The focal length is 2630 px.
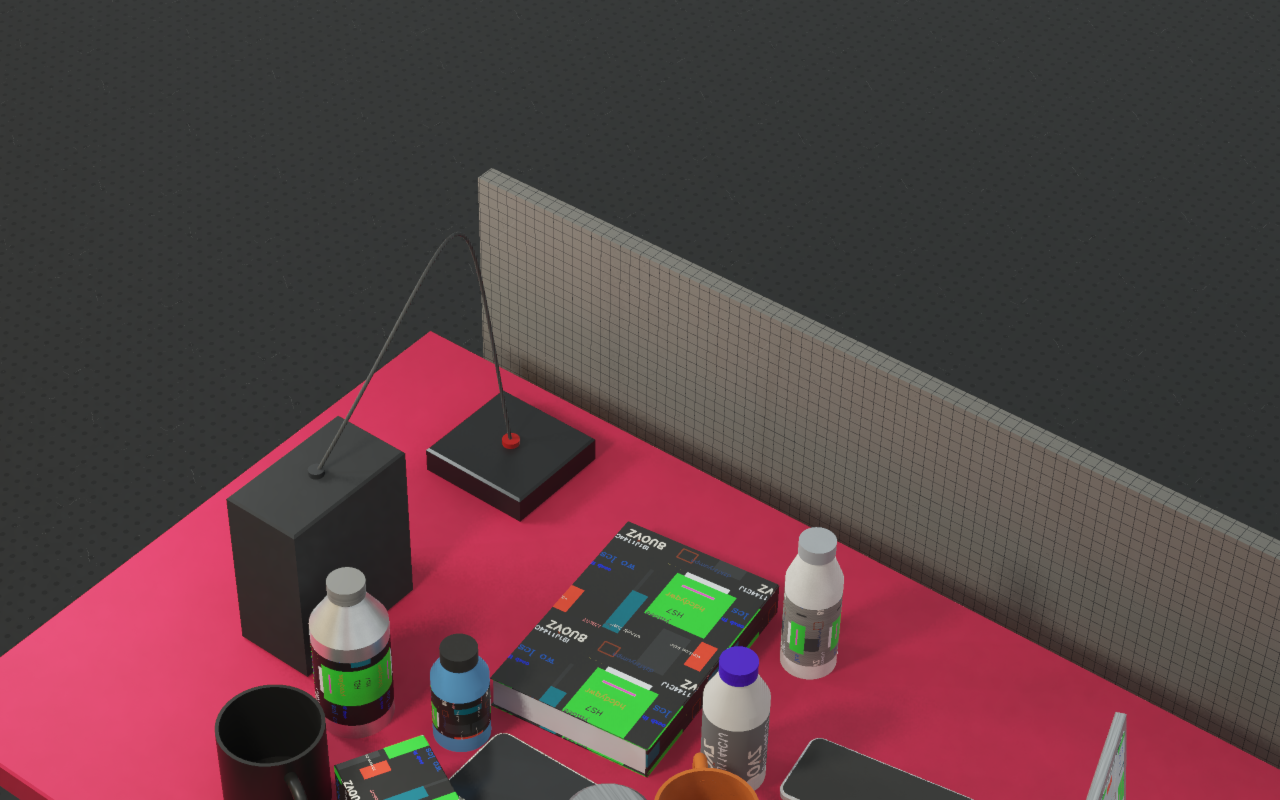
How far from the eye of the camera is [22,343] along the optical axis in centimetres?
358.2

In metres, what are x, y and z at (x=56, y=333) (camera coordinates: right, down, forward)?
(-0.797, -0.091, 3.599)

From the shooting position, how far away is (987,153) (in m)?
3.955

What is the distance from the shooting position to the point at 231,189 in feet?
12.652

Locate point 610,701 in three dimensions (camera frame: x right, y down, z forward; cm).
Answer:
(-2.3, 23.7, 207.5)

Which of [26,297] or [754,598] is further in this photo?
[26,297]

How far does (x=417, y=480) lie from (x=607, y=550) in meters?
0.208

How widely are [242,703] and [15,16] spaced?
8.022 feet

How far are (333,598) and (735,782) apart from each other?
1.103 ft

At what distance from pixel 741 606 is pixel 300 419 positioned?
1.425 meters

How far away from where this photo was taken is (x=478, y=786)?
203.8 centimetres

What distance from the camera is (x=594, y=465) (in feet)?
7.652

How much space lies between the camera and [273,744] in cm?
205.4

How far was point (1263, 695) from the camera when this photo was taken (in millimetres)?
2169

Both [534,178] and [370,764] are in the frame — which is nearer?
[370,764]

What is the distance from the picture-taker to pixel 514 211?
8.016 feet

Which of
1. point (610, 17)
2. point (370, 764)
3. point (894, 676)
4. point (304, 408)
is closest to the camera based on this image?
point (370, 764)
